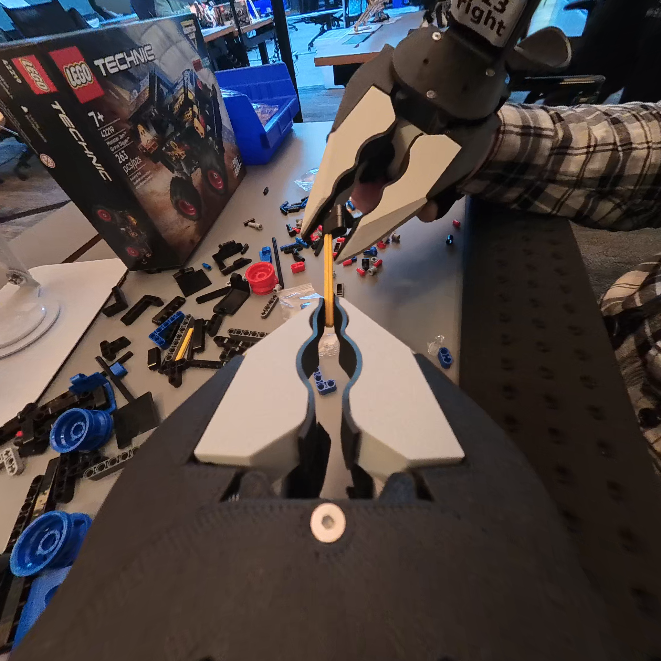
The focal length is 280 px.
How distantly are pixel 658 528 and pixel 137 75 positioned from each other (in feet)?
1.65

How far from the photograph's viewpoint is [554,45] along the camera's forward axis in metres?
0.40

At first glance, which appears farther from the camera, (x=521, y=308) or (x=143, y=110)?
(x=143, y=110)

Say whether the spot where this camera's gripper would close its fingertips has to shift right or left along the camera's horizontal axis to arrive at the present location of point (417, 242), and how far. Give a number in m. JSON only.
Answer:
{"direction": "right", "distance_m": 0.099}

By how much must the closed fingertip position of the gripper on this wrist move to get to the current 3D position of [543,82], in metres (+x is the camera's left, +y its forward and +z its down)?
(-0.318, 0.264, -0.356)

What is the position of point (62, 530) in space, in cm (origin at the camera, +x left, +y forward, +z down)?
(16.5, 17.0, 12.3)

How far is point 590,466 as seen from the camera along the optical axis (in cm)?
15.1

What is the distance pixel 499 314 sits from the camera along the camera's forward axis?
0.719ft

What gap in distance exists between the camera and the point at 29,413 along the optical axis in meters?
0.23

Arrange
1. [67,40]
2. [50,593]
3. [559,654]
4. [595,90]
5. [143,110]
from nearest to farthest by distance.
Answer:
[559,654]
[50,593]
[67,40]
[143,110]
[595,90]

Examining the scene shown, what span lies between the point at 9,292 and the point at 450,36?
527 mm

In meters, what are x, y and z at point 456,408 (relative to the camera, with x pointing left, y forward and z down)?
(-0.034, 0.075, 0.021)

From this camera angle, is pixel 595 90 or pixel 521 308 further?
pixel 595 90

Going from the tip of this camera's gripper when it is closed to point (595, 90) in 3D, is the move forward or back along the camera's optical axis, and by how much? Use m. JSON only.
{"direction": "forward", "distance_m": 0.243}

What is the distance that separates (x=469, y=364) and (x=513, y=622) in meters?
0.18

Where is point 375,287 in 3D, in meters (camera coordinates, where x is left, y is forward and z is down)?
(-0.046, 0.282, -0.044)

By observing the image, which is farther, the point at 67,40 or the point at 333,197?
the point at 67,40

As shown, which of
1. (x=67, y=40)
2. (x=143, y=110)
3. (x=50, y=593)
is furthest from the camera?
(x=143, y=110)

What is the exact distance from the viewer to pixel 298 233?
35.7 cm

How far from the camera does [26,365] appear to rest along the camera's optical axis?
0.889ft

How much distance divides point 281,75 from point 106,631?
753mm

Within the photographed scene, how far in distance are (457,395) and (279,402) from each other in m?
0.05

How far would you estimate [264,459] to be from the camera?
0.212 ft

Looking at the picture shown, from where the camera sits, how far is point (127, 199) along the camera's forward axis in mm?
272

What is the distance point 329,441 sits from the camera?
0.639ft

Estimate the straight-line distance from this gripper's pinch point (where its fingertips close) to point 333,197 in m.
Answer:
0.06

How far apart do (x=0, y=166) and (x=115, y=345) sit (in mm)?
4672
